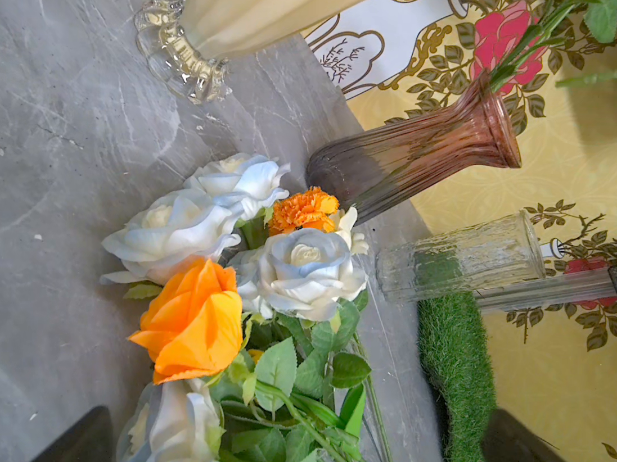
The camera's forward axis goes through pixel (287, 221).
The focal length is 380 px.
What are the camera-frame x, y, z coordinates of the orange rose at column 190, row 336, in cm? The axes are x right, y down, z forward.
-5.3, 5.9, 19.5
